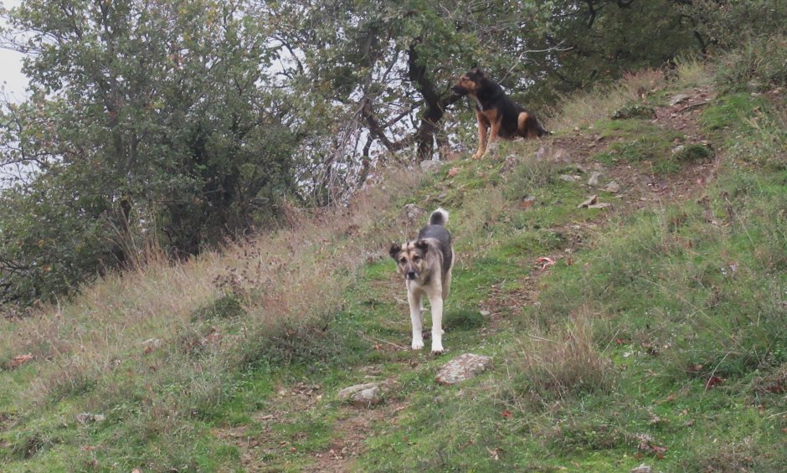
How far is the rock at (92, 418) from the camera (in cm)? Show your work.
Endpoints: (76, 417), (105, 417)
Actual size ≈ 26.5 cm
Apparent size = 105 − 76 = 29 px
Focal length ≈ 800 px
Distance = focal length × actual size / apparent size = 800 × 26.5 / 29 = 731.0 cm
